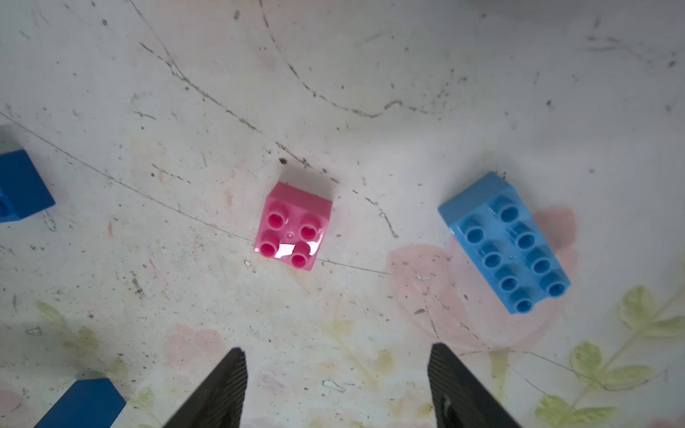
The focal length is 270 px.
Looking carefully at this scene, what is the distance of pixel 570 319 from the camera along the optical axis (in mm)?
173

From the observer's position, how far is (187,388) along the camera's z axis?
22.4 cm

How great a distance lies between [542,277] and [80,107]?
245mm

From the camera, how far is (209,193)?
0.491 ft

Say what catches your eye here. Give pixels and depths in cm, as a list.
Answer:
- light blue oblong brick (505, 242): 13.2 cm
- pink square brick (292, 226): 13.3 cm

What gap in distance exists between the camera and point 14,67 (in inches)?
4.97

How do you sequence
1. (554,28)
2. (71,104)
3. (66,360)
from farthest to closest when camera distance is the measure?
(66,360) > (71,104) > (554,28)

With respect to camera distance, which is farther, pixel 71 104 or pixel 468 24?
pixel 71 104

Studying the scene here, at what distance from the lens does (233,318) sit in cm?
18.8

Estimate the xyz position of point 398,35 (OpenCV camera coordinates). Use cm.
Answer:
(2.4, -7.1, 11.5)

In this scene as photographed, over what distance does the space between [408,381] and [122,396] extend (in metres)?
0.24

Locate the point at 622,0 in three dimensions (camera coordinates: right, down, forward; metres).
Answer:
(0.109, -0.078, 0.107)

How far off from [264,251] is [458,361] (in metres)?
0.09

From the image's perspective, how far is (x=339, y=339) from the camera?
191mm

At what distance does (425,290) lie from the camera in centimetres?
17.0

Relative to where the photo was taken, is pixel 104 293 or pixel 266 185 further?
pixel 104 293

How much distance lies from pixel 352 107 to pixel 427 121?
0.117 feet

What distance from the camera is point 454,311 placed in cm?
17.5
